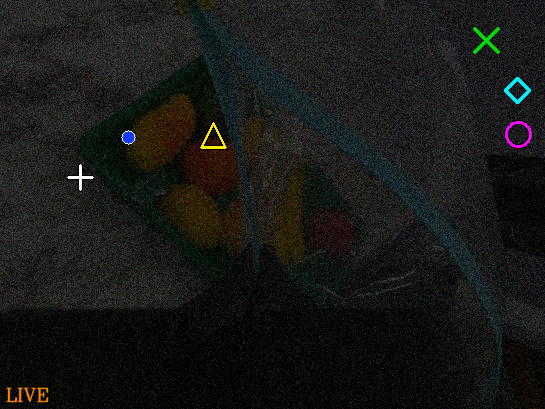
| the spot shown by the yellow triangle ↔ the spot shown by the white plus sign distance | 6.7 in |
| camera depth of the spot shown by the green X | 25.0 in |
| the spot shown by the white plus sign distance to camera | 14.9 in |
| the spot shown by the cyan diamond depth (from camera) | 24.7 in |
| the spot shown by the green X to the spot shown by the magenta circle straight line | 7.7 in |
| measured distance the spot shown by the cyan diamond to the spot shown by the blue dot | 27.3 in |
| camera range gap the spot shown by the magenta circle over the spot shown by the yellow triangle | 7.7 in |
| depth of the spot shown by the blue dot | 16.2 in |
